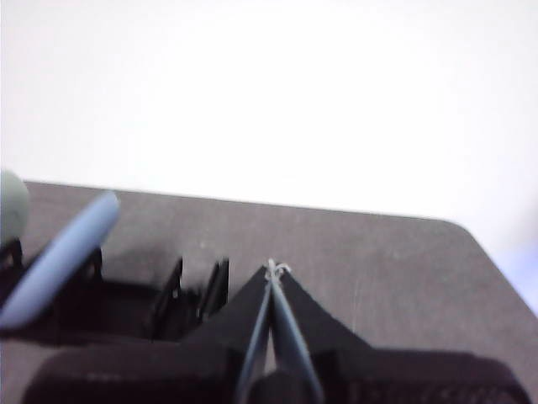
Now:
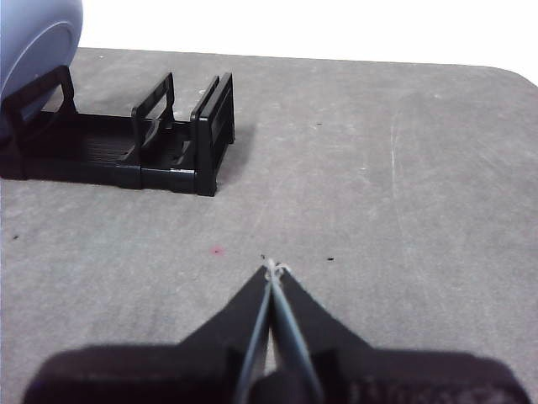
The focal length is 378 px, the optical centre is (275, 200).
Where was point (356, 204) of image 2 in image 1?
hidden
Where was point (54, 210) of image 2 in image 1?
hidden
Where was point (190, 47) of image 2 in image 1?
[195, 193]
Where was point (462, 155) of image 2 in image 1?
[409, 326]
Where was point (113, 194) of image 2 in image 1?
hidden
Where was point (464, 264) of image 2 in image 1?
out of view
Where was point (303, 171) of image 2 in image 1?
hidden
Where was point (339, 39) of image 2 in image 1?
[318, 193]
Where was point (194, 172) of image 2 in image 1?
hidden
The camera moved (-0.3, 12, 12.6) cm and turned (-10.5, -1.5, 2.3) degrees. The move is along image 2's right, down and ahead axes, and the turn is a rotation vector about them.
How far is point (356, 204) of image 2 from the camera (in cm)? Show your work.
Same point in image 1: hidden, so can't triangulate
Estimated depth ≈ 35.0 cm
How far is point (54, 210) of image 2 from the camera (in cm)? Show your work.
Same point in image 1: hidden, so can't triangulate
Estimated depth ≈ 32.6 cm
